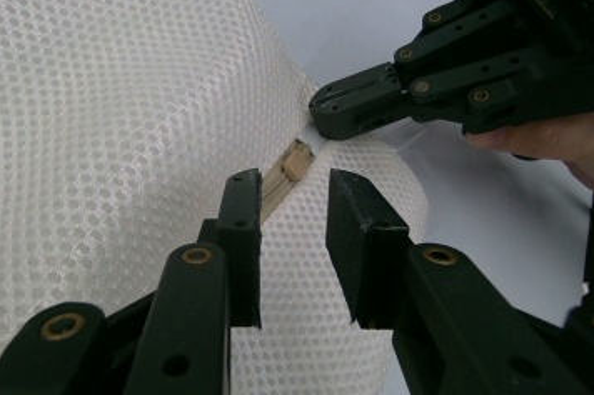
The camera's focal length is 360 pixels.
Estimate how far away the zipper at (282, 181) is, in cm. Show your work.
Real span: about 1.2 cm
Edges: (269, 170), (291, 188)
Span in the image = sqrt((291 - 269)^2 + (188 - 170)^2) = 28 px
Distance from the camera = focal length * real span / span in the image = 360 * 1.2 / 28 = 15.4 cm
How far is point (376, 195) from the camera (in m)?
0.087
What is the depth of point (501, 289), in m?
0.198
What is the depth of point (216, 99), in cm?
13.8
